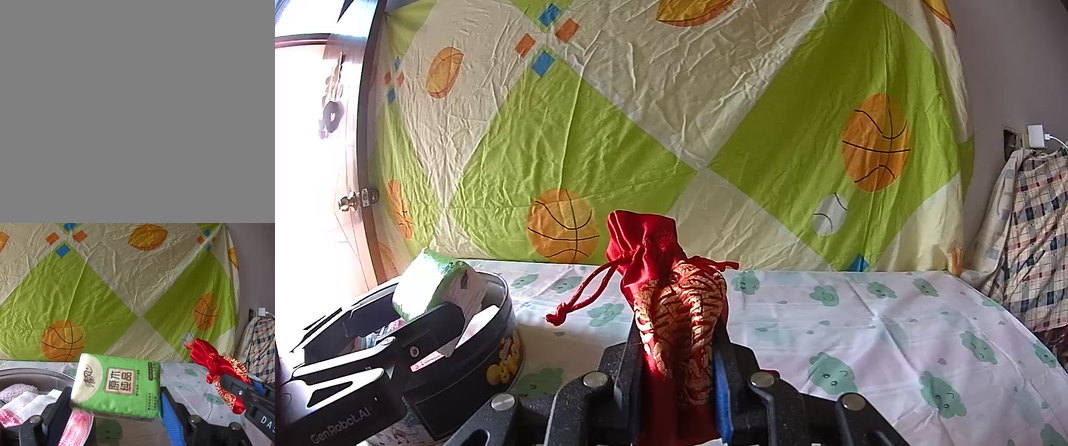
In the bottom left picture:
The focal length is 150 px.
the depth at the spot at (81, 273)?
0.402m.

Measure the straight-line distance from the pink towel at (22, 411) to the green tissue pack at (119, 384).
0.141m.

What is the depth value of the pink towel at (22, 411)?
0.124m.

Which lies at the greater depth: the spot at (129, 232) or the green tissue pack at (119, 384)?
The spot at (129, 232).

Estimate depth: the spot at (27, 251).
0.328m.

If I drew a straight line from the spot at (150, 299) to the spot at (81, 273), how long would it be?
0.235m.

